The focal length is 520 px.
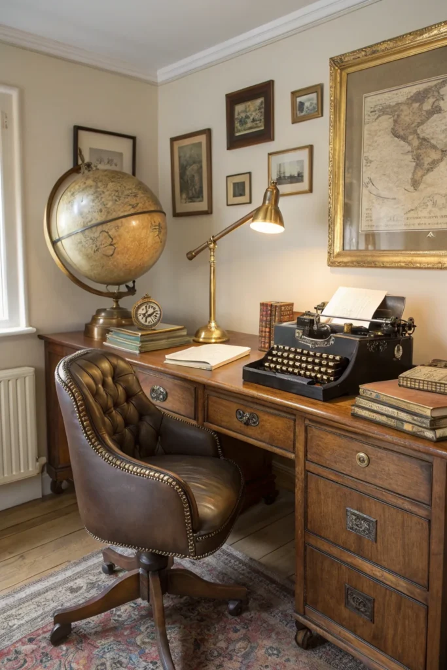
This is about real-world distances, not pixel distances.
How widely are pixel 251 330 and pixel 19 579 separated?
1733 mm

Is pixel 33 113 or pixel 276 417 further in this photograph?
pixel 33 113

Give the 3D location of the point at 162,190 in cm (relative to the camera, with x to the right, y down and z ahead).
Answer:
(-41, -98, 355)

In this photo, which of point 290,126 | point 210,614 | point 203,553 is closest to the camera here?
point 203,553

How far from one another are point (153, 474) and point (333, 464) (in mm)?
586

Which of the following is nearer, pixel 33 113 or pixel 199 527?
pixel 199 527

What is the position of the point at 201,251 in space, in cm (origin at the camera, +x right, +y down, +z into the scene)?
(-13, -49, 306)

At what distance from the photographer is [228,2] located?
8.18ft

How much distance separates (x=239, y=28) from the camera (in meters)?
2.78

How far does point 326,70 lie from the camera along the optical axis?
2525mm

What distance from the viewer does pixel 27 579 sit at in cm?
237

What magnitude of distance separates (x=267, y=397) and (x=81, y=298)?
184cm

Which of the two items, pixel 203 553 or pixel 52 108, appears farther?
pixel 52 108

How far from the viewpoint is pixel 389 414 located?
1.53m

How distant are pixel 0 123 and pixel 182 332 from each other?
1.50 metres

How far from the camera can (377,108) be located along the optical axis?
2.33 meters

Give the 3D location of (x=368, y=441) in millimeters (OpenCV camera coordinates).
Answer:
(439, 325, 1591)

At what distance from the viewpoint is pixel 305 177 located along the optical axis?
266cm

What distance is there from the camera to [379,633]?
165 cm

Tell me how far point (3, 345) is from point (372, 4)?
2514mm

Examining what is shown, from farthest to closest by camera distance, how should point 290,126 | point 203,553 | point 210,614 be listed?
point 290,126 > point 210,614 > point 203,553

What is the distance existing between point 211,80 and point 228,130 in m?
0.37

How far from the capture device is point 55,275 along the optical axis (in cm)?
314
